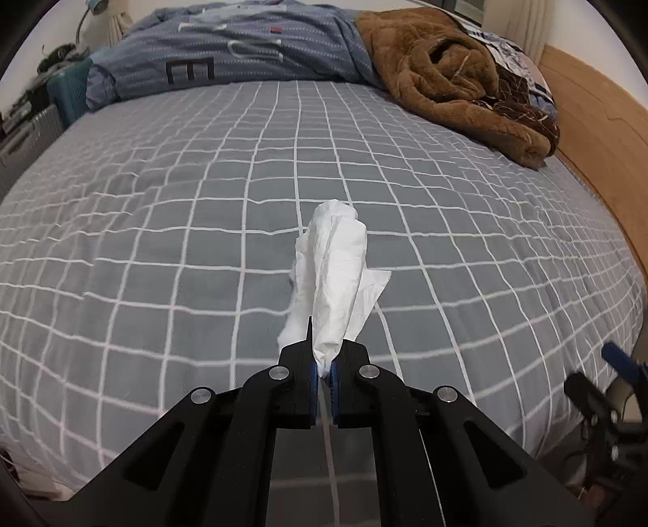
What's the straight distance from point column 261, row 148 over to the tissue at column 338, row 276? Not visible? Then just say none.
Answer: 250 mm.
